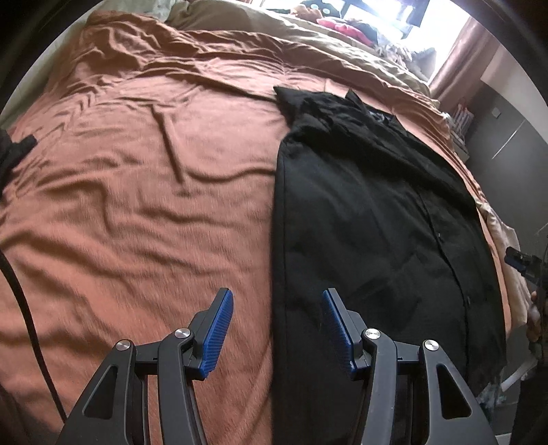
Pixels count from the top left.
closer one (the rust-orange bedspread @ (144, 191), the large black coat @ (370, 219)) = rust-orange bedspread
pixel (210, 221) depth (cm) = 16.8
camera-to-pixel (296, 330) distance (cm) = 13.4
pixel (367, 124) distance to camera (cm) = 31.9
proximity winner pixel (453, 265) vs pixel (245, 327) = pixel (245, 327)
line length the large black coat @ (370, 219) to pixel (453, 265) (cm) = 15.3
